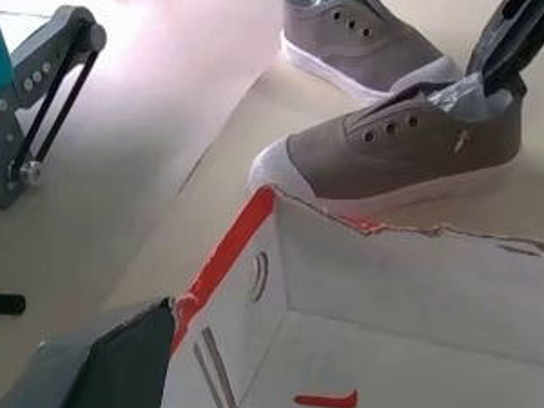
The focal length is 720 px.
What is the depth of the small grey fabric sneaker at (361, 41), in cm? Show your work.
True size ≈ 6.3 cm
Endpoints: (338, 86), (382, 4)
Apparent size = √((382 − 338)² + (86 − 4)²) = 93 px
Depth = focal length × true size / apparent size = 720 × 6.3 / 93 = 48.8 cm
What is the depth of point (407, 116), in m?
0.39
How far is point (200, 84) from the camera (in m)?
0.54
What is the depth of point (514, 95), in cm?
39.4
